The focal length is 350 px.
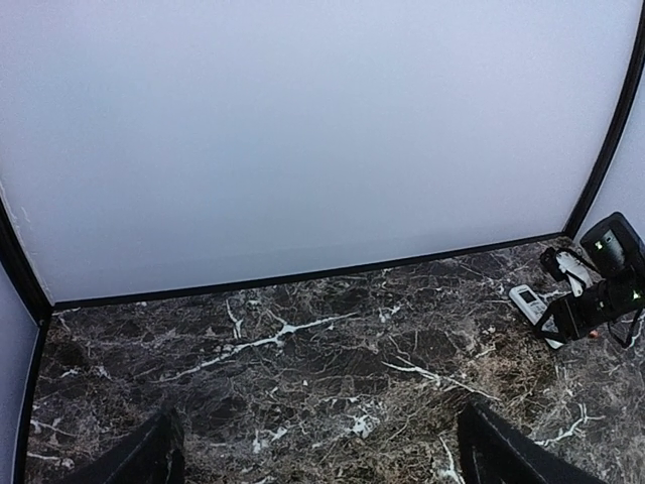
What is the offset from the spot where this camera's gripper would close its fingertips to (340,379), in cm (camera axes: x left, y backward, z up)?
(-2.9, -30.4, -11.1)

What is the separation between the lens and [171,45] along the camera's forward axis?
1.022 ft

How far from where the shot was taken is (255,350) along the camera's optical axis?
1.379 ft

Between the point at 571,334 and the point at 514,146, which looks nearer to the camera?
the point at 571,334

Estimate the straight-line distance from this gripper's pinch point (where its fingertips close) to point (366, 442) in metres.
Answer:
0.295

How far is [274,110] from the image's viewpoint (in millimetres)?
395

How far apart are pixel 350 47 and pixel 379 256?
0.355m

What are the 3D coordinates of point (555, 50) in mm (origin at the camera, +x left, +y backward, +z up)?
(-426, -439, 338)

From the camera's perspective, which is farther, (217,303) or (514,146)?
(514,146)

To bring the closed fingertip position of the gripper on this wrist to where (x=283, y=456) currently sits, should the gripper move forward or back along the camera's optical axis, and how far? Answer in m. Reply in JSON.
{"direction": "forward", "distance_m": 0.221}

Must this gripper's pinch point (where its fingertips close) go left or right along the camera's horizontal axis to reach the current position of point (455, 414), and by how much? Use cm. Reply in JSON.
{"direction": "right", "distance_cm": 16.9}

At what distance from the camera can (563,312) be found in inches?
15.50

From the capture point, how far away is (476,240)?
2.176 ft

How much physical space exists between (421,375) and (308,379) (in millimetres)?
145

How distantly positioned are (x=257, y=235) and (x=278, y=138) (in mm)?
148

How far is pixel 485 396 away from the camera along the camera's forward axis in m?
0.381

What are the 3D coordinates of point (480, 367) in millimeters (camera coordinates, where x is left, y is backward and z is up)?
(-228, -417, -170)

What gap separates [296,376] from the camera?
39.5 cm

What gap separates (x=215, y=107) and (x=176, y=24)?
0.357 feet

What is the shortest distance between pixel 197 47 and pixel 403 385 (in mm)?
463

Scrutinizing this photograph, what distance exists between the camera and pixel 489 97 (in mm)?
465

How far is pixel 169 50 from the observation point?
314mm

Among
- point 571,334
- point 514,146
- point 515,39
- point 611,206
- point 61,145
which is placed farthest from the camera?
point 611,206

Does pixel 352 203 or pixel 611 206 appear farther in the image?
pixel 611 206

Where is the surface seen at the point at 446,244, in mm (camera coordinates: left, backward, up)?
(-259, -640, -2)

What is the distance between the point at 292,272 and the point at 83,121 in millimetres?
386

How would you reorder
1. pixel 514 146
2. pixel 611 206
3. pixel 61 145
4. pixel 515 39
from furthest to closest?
pixel 611 206 → pixel 514 146 → pixel 515 39 → pixel 61 145
